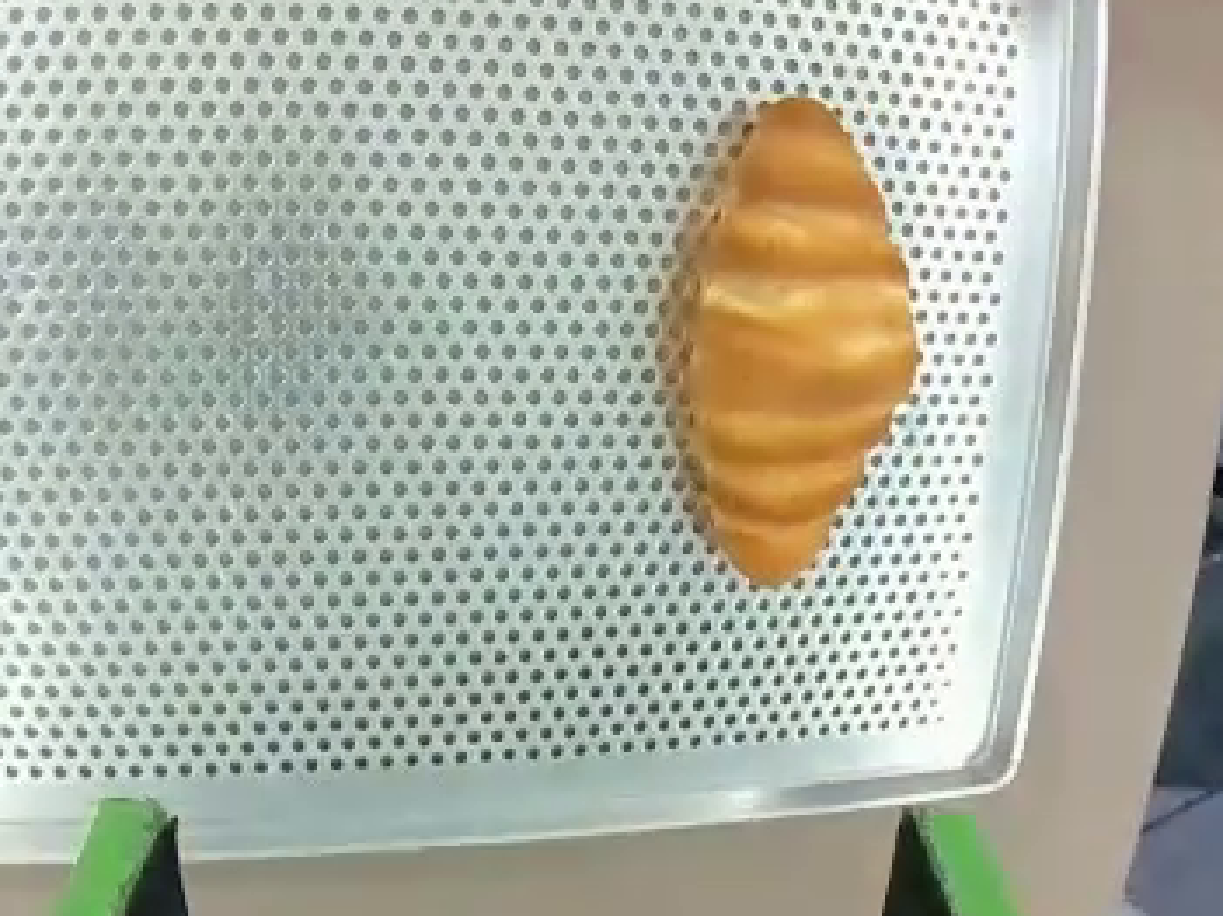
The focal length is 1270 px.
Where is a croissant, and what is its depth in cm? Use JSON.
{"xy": [799, 339], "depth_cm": 34.5}
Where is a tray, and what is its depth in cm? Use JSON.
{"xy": [290, 315], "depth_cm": 36.1}
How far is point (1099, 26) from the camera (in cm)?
37.9
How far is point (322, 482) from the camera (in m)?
0.375
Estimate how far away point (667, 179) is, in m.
0.375
